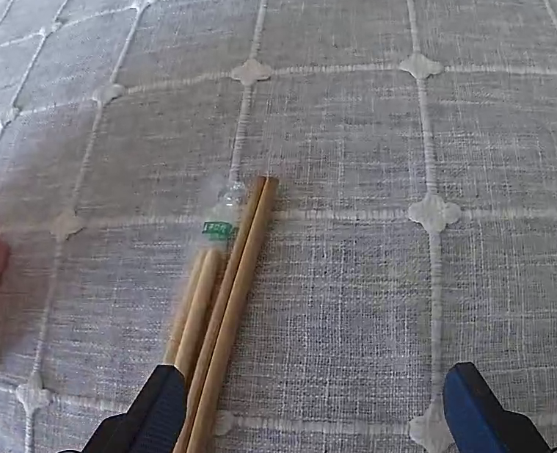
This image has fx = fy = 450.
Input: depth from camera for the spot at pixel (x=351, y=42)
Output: 18.8 centimeters
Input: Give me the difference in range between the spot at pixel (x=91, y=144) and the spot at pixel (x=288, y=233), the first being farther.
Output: 3.9 centimeters
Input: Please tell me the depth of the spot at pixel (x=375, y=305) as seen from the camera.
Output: 13.7 centimeters
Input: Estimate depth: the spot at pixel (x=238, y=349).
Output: 14.0 centimeters
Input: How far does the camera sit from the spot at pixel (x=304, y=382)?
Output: 13.2 centimeters
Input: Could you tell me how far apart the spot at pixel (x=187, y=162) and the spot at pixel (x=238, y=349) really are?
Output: 7.8 centimeters
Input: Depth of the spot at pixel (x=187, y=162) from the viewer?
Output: 17.7 centimeters
